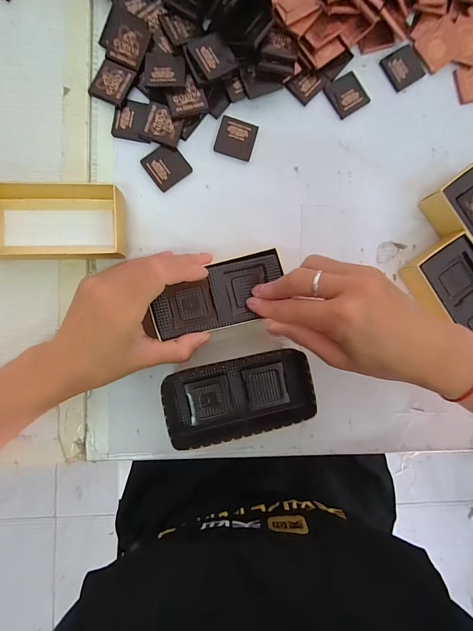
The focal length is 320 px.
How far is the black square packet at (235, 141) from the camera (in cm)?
29.3
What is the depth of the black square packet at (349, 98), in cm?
30.5
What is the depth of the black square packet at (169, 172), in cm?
28.8
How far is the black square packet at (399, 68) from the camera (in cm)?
30.5
